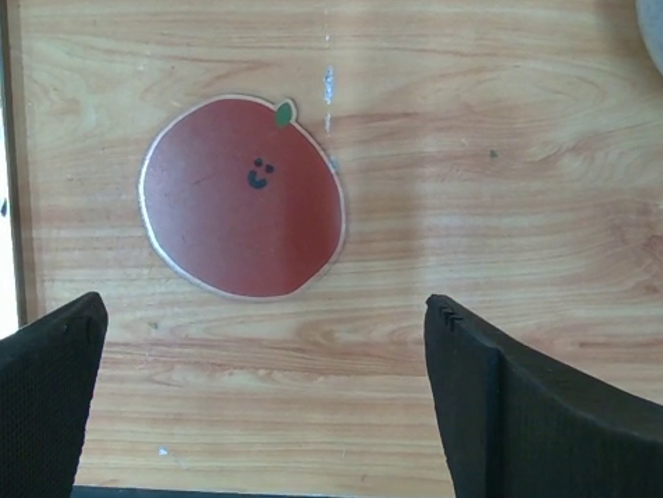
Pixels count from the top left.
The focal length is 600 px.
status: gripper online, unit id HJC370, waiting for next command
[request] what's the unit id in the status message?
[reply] HJC370
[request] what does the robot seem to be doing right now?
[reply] it seems to be holding its open gripper over a flat, round fruit-shaped mat, maybe to pick it up.
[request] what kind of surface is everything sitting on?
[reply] a light wood-grain tabletop
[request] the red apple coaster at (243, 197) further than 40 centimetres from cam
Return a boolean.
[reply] False
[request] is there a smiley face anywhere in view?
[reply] yes, there's a little smiley face on the flat round thing.
